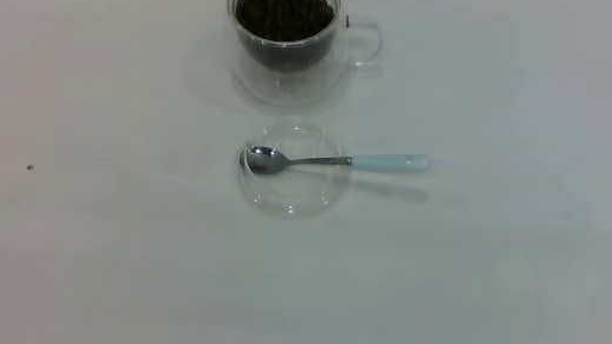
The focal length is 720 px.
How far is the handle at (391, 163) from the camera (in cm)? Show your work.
Actual size ≈ 6.1 cm
Endpoints: (351, 163), (429, 163)
Size in the image = 429 − 351 = 78 px
Distance = focal length × actual size ÷ size in the image = 720 × 6.1 ÷ 78 = 56.3 cm
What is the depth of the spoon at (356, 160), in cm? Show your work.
Actual size ≈ 14.1 cm
Endpoints: (247, 160), (429, 160)
Size in the image = 429 − 247 = 182 px
Distance = focal length × actual size ÷ size in the image = 720 × 14.1 ÷ 182 = 55.8 cm
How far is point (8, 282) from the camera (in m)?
0.500
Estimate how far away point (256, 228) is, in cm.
53.1
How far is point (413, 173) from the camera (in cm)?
56.3
